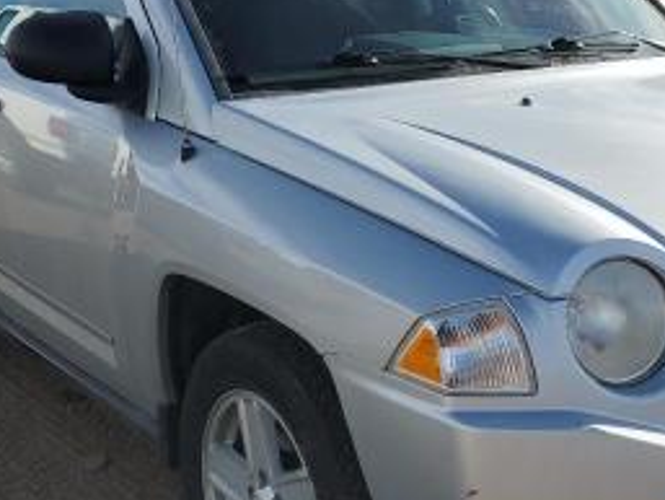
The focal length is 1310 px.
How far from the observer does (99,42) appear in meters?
3.17

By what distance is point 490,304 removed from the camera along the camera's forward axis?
2.37 metres

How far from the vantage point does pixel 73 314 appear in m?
3.78

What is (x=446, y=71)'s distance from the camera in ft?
11.2

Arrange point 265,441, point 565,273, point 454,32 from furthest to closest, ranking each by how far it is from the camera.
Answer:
point 454,32
point 265,441
point 565,273

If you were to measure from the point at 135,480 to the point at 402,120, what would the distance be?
1728 mm

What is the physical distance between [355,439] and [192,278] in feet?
2.26

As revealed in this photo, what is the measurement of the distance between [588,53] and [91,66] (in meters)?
1.43

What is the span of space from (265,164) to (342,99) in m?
0.33

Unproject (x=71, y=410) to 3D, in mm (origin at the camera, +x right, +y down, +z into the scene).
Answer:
(-927, 575, 4749)

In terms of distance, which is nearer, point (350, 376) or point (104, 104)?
point (350, 376)

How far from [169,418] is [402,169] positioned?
1.04 m

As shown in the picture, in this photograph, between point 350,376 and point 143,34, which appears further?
point 143,34

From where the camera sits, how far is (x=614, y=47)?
3839mm

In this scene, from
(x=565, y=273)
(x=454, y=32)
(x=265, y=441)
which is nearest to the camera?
(x=565, y=273)

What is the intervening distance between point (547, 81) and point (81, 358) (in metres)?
1.55

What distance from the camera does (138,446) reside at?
4411 mm

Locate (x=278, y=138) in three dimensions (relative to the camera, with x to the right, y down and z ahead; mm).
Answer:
(-116, -242, 2906)

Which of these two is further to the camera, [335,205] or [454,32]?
[454,32]

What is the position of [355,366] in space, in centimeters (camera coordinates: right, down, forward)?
(5, 23, 253)

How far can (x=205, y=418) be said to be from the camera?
3.10 m

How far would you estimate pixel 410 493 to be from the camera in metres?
2.46

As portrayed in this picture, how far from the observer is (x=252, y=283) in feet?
9.21
